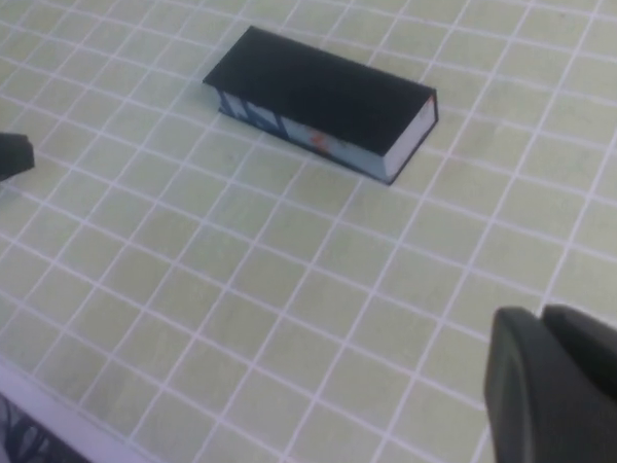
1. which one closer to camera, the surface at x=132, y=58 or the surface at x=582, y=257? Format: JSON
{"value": "surface at x=582, y=257"}
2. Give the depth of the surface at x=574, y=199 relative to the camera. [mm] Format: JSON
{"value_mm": 421}
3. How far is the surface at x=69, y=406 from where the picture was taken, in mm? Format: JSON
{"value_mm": 428}
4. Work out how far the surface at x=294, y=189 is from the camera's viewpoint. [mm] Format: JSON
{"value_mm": 468}
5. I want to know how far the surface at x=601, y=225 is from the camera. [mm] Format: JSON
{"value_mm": 406}
